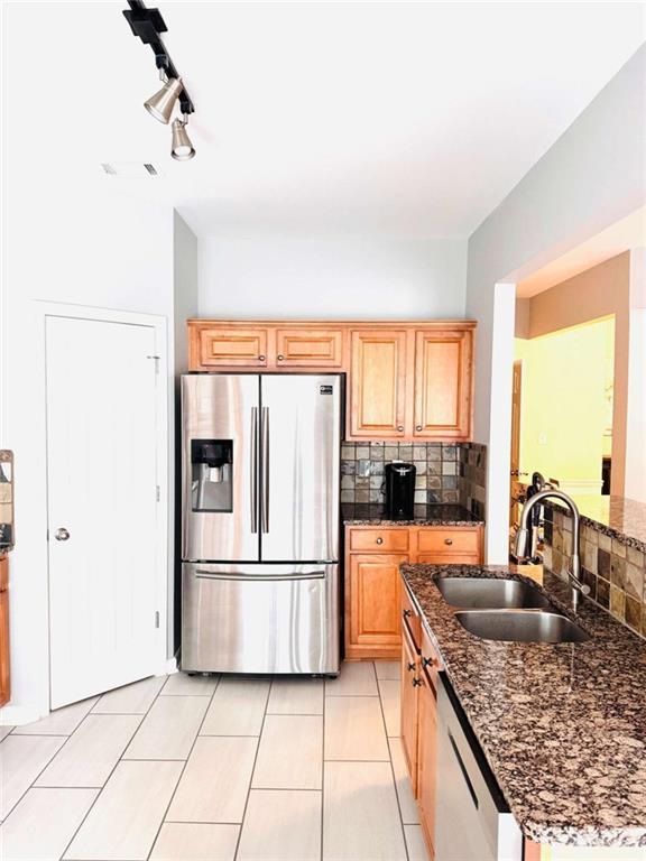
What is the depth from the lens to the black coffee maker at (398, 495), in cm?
384.4
